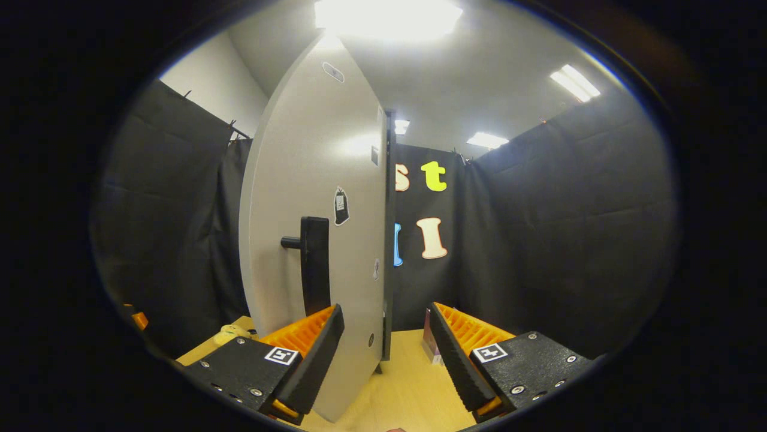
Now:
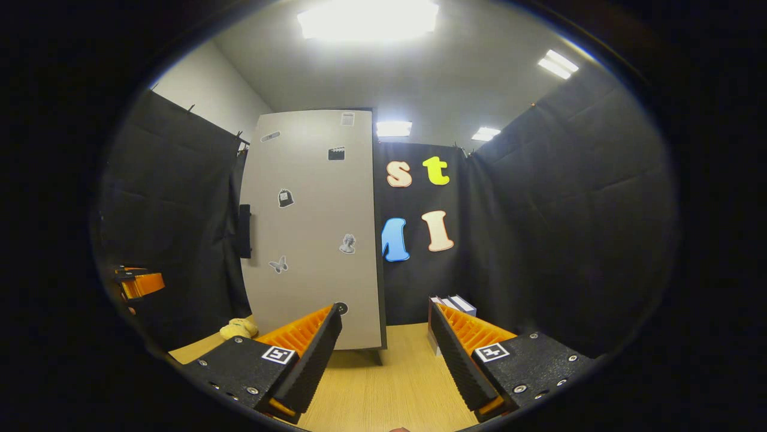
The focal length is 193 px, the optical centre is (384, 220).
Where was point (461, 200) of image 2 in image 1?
[457, 208]
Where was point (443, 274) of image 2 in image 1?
[435, 282]
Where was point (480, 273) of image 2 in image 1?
[471, 283]
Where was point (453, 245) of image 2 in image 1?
[447, 253]
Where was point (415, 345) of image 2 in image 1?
[410, 353]
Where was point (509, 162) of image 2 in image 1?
[511, 175]
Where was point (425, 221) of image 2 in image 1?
[420, 227]
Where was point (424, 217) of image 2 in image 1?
[419, 223]
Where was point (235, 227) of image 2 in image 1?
[222, 223]
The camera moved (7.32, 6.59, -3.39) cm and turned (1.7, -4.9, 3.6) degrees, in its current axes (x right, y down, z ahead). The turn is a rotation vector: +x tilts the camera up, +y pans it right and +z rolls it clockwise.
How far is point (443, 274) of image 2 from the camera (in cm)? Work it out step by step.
Same point in image 1: (435, 282)
Lens distortion: too large to triangulate
Depth by eye ≈ 112.2 cm
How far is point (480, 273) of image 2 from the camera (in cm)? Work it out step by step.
Same point in image 1: (471, 283)
Lens distortion: too large to triangulate
Depth by eye ≈ 101.6 cm
